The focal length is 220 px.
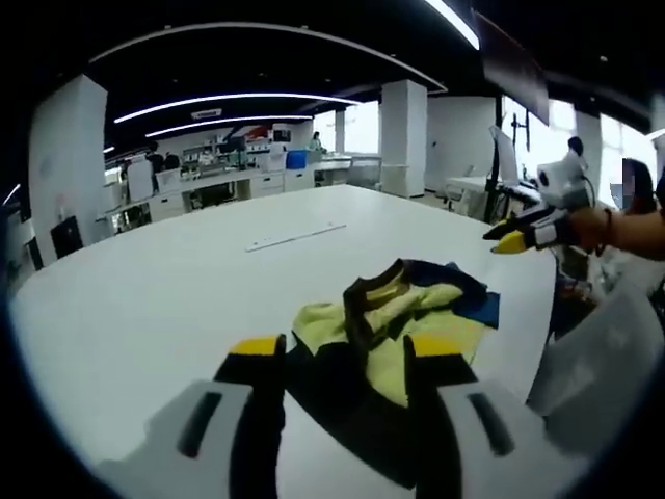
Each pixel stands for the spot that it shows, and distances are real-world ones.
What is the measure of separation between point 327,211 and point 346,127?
625.9 centimetres

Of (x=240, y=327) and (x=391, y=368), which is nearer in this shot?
(x=391, y=368)

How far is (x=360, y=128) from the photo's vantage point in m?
5.658

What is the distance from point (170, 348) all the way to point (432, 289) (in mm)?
401

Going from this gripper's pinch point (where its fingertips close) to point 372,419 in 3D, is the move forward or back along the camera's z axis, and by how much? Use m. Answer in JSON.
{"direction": "forward", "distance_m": 0.033}

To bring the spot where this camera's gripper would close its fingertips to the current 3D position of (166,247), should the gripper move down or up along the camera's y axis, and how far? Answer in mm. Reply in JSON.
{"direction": "up", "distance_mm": 40}

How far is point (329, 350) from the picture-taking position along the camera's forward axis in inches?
8.17

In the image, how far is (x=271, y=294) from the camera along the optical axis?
0.345 m

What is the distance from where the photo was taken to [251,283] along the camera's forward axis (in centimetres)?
37.2

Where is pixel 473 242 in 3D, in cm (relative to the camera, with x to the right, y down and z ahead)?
(36.4, -0.4, 53.0)

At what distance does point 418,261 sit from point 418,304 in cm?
8.9

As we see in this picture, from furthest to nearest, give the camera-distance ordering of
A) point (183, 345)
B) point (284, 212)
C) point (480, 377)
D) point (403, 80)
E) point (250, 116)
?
point (250, 116) → point (403, 80) → point (284, 212) → point (183, 345) → point (480, 377)

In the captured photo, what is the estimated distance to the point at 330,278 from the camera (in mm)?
392

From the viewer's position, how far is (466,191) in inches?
88.98

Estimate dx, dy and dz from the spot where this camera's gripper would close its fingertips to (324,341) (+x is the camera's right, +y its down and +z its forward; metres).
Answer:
(-0.017, 0.062, 0.111)

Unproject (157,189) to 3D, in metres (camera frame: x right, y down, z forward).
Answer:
(-2.011, -0.595, 1.699)

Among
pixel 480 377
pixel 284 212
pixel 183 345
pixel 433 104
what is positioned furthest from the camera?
pixel 433 104

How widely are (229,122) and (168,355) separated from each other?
7365 mm

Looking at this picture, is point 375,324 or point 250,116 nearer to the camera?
point 375,324

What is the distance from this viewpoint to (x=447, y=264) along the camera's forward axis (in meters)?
0.392

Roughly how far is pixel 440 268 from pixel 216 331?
35.9cm

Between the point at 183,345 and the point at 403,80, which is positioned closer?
the point at 183,345

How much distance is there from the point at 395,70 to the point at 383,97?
0.857 metres

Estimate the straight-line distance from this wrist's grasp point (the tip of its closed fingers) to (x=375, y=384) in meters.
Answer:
0.120

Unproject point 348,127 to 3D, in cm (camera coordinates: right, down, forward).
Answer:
(20.4, -352.0, 594.4)

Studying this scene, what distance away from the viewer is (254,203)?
0.952 meters

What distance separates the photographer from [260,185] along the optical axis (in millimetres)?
2316
